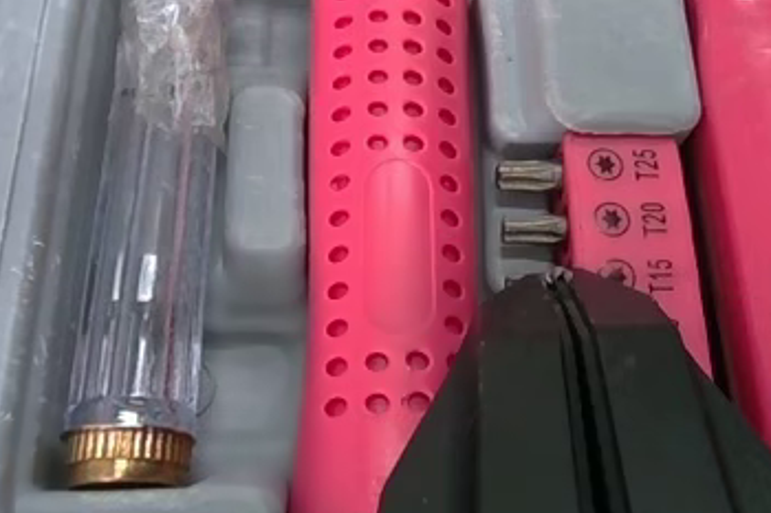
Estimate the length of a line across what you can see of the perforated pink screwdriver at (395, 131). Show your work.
True size ≈ 1.9 cm
Opposite edges: (308, 128), (469, 135)
Size in pixels = √((469 − 308)² + (135 − 128)²) = 161 px
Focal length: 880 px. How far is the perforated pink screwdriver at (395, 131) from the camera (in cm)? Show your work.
Distance = focal length × true size ÷ size in pixels = 880 × 1.9 ÷ 161 = 10.4 cm
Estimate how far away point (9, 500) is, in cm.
8.1
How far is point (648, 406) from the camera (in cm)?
6.8
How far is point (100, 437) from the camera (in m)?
0.086
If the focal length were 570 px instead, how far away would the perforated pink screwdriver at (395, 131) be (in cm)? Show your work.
Distance = focal length × true size ÷ size in pixels = 570 × 1.9 ÷ 161 = 6.7 cm
